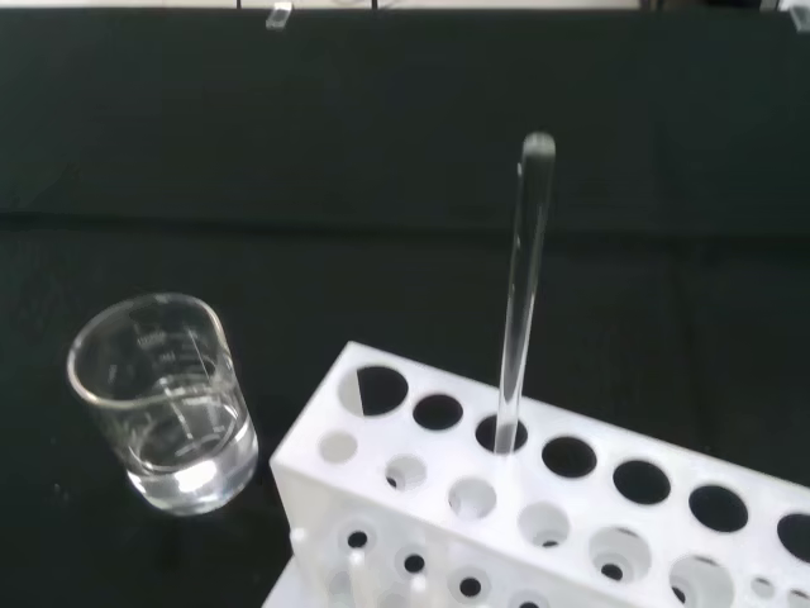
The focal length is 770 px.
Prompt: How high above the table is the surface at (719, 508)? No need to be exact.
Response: Its height is 8 cm.

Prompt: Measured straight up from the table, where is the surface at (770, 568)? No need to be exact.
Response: Its height is 9 cm.

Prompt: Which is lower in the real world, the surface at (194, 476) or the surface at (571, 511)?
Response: The surface at (194, 476) is lower.

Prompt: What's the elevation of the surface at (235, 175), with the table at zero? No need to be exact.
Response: It's 0 cm up.

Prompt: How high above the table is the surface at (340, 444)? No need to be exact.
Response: Its height is 8 cm.

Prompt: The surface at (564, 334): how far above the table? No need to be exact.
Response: It's 0 cm up.

